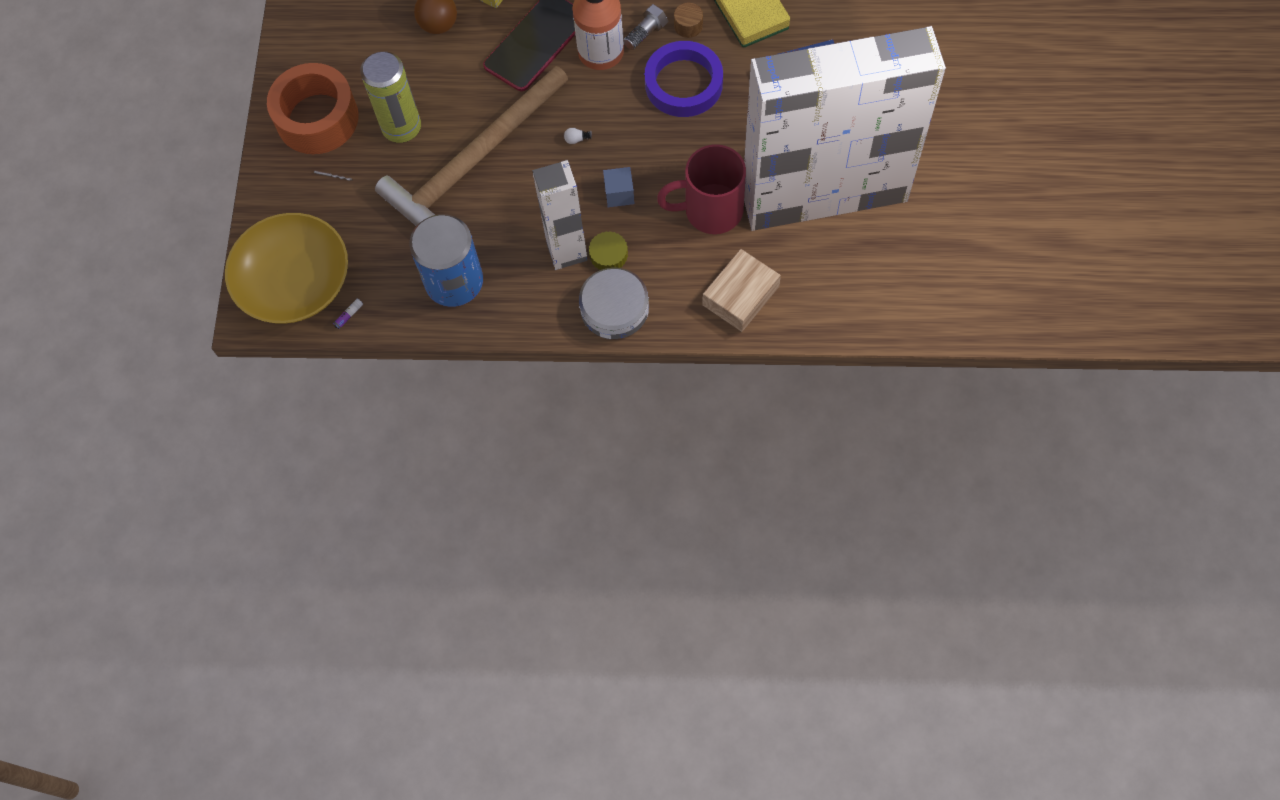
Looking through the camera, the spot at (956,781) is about 7.3 ft away.
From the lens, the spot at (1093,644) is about 7.5 ft away.
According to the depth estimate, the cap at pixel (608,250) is 5.8 ft from the camera.
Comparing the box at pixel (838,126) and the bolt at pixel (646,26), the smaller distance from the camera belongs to the box.
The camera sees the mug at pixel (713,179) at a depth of 5.9 ft.
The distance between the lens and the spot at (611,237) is 5.8 ft.
